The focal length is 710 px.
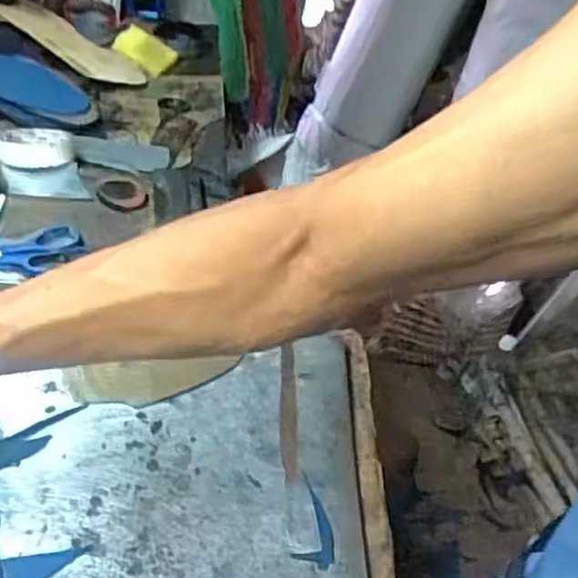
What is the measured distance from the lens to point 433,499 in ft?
5.369

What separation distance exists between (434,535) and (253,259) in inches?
53.93

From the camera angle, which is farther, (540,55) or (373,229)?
(373,229)

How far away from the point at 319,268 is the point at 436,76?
1920 millimetres

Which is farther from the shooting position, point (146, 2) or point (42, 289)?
point (146, 2)

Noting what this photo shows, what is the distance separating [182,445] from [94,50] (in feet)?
2.321

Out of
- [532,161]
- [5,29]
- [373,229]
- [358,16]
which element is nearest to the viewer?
[532,161]

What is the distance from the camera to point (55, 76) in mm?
945

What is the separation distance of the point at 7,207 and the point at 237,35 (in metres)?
0.507

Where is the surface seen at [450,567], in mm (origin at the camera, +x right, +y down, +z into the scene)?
(344, 598, 1504)

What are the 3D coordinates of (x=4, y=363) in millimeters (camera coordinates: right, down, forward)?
(-170, 44, 406)

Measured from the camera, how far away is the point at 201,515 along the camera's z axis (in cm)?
46.8

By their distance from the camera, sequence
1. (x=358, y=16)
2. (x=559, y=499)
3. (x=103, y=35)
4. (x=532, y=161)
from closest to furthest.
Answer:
(x=532, y=161) < (x=103, y=35) < (x=559, y=499) < (x=358, y=16)

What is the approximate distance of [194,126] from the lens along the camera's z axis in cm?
94.3

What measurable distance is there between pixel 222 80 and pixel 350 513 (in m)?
0.750

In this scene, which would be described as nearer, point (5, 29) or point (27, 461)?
point (27, 461)

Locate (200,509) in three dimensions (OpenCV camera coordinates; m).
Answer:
(-0.061, 0.152, 0.471)

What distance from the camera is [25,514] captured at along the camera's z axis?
17.65 inches

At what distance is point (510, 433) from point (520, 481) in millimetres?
117

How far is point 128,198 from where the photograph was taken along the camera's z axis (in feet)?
2.497

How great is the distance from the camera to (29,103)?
88.0cm

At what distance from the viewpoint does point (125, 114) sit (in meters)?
0.955

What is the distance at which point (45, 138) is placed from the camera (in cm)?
83.0
